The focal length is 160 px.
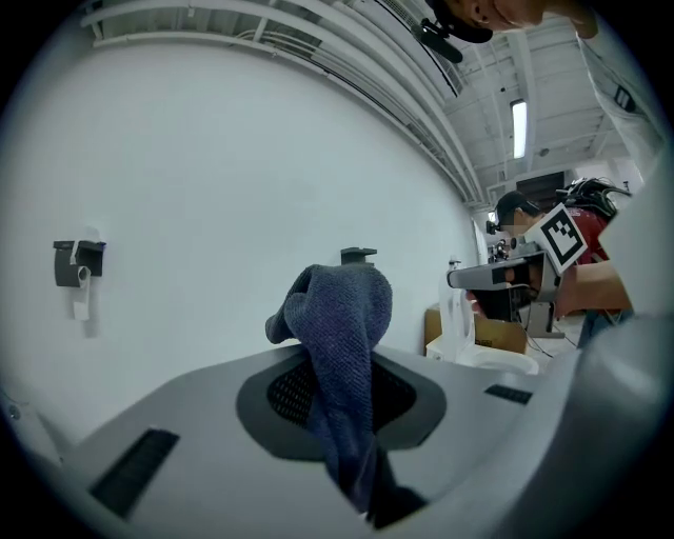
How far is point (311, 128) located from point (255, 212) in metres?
0.621

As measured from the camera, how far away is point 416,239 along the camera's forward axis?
1.256 m

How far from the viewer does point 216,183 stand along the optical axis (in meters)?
0.452

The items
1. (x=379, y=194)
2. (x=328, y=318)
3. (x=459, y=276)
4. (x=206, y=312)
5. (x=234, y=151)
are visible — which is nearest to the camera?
(x=328, y=318)

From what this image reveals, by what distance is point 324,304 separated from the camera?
0.271 ft

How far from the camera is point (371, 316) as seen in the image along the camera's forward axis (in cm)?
8.6

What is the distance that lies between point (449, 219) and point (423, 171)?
835 mm

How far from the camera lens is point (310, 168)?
69.7 centimetres

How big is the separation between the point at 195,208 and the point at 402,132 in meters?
2.141

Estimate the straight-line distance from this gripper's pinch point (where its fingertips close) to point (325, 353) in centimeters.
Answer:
4.1

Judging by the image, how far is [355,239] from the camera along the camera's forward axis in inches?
32.62

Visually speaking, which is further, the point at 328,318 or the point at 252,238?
the point at 252,238

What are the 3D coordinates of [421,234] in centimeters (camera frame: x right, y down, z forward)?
(77.9, -30.4, 133.3)

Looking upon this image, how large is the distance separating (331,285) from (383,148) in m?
1.528

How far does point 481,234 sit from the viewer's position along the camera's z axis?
3.721 m

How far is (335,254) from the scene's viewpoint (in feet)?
2.438

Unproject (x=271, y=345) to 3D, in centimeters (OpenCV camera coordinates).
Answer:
(-24.2, 29.1, 52.8)

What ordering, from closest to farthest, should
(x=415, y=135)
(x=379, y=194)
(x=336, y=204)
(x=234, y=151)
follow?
(x=234, y=151)
(x=336, y=204)
(x=379, y=194)
(x=415, y=135)

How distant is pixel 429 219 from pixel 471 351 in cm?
128.2

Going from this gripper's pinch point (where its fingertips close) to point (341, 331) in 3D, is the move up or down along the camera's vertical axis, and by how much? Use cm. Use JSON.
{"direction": "up", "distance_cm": 2.1}

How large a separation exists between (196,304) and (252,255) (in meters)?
0.250

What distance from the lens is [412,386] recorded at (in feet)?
0.176

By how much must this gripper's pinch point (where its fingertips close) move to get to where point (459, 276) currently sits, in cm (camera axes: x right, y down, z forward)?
(16.6, -4.1, 8.1)

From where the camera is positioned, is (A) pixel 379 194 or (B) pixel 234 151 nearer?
(B) pixel 234 151

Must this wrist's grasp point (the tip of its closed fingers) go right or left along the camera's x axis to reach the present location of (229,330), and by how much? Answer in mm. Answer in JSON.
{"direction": "left", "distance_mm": 368}

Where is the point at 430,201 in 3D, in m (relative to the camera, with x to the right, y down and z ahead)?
(1.074, -0.756, 1.590)
